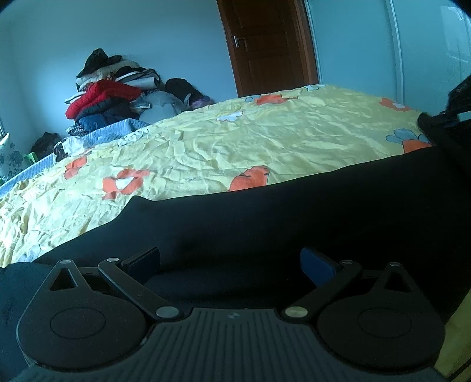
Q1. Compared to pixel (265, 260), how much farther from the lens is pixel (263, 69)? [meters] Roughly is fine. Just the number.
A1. 2.0

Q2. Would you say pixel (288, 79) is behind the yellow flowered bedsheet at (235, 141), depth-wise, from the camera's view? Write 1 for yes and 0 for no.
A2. 1

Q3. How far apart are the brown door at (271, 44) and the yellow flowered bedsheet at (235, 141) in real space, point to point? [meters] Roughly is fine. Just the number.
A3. 2.3

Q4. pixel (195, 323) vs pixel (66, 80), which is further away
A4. pixel (66, 80)

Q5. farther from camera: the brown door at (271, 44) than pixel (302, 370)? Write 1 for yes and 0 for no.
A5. 1

